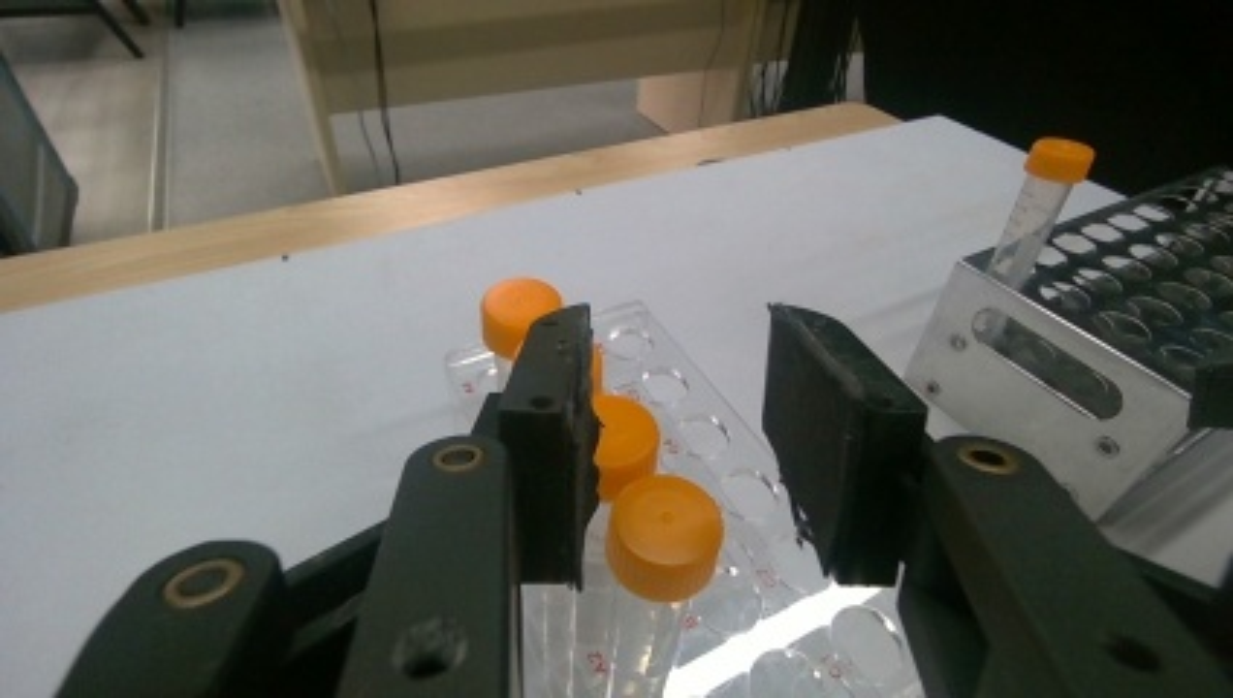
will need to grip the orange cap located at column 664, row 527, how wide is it Just about 1.7 cm.
